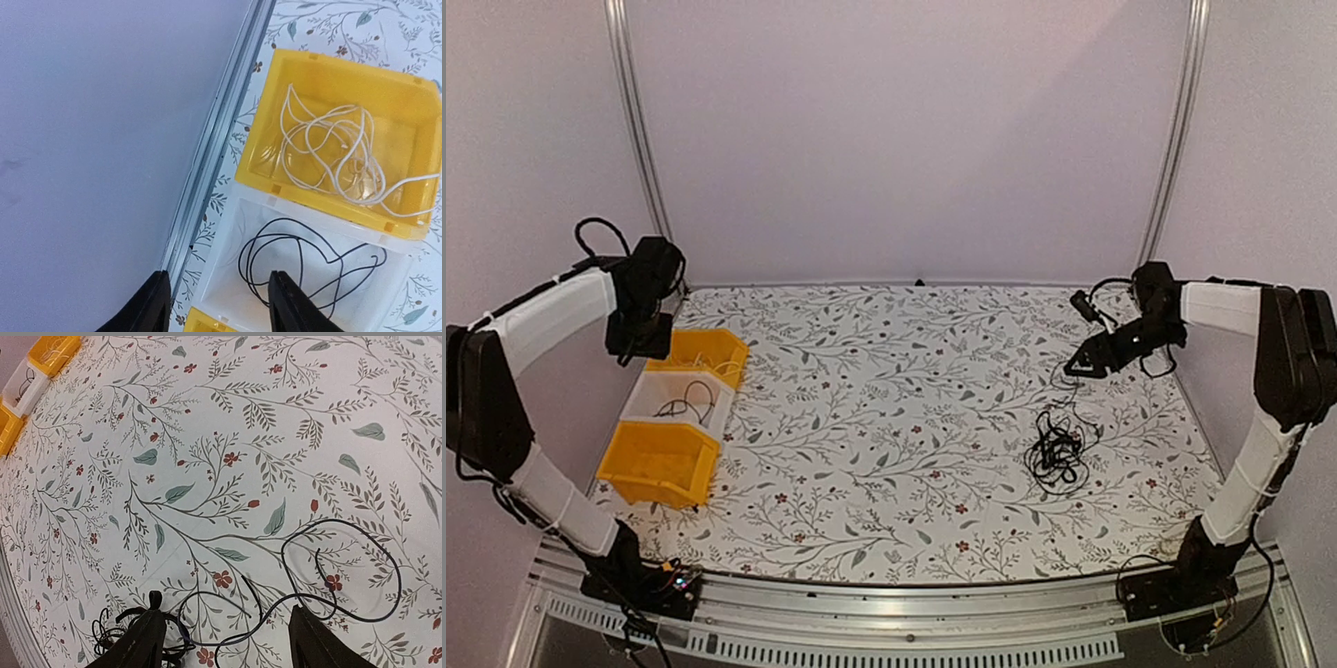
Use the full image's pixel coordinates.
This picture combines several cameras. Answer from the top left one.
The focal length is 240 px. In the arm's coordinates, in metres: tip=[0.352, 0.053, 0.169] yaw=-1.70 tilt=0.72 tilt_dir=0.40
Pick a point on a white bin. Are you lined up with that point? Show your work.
White bin: at (228, 228)
Going straight down, the gripper lands at: (280, 233)
Error right in the image ~ -0.030 m
Error up in the image ~ 0.013 m
Image right, in the arm's axes = (cos(yaw), sin(yaw)) = (cos(-1.70), sin(-1.70)) = (-0.129, -0.992)
Image up, in the arm's axes = (-sin(yaw), cos(yaw)) = (0.992, -0.129)
Move = error right * image right + error up * image up = -0.030 * (-0.129, -0.992) + 0.013 * (0.992, -0.129) = (0.017, 0.028) m
New position = tip + move = (0.352, 0.053) + (0.017, 0.028) = (0.369, 0.081) m
Distance to move = sqrt(0.017**2 + 0.028**2) = 0.033 m
Lined up (within 0.02 m)? 0.033 >= 0.02, so no
